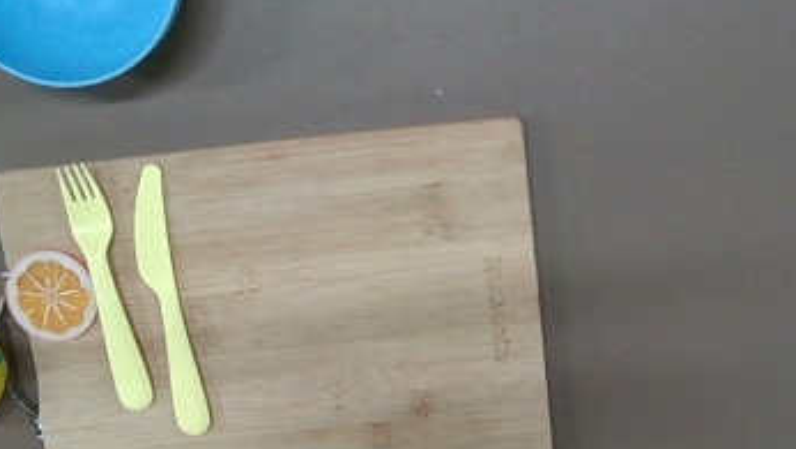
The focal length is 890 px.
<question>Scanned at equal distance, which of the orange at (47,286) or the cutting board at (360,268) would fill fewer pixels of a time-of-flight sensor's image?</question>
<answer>the orange</answer>
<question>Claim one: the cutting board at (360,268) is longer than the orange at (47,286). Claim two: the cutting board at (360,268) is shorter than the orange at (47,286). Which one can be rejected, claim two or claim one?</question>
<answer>claim two</answer>
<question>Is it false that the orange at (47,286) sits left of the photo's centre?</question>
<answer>no</answer>
